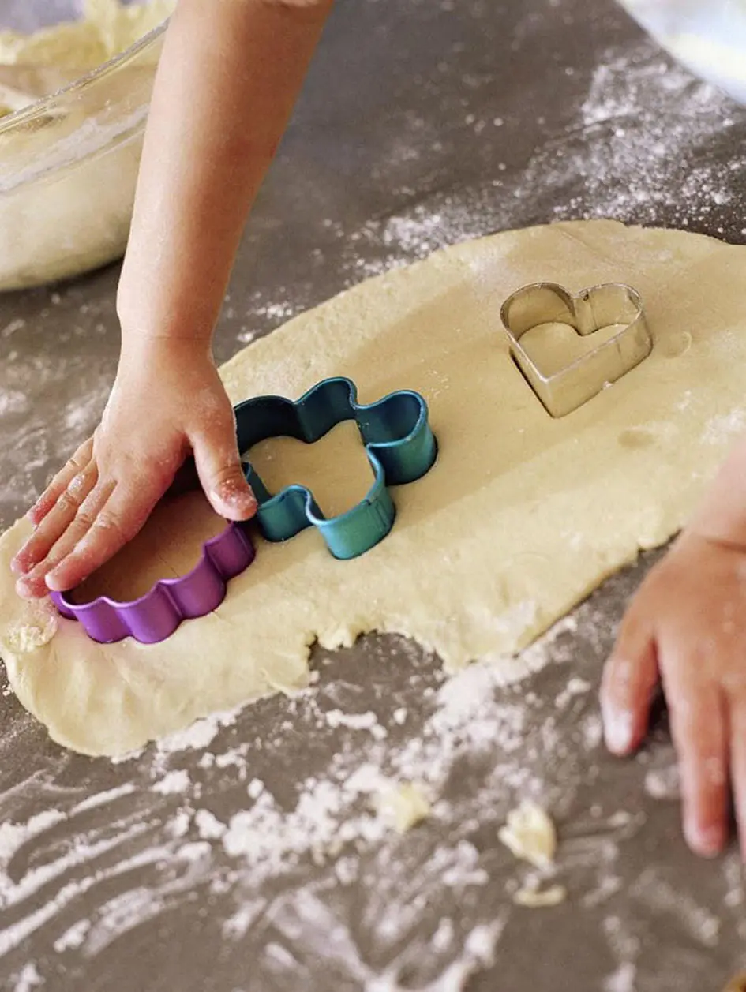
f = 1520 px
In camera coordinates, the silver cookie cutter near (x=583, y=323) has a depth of 57.0 cm.
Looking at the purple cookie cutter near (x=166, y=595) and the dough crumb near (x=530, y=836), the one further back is the purple cookie cutter.
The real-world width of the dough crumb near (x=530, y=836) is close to 1.5 cm.
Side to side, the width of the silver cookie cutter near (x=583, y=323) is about 5.1 cm.
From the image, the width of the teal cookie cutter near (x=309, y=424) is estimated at 6.8 cm.
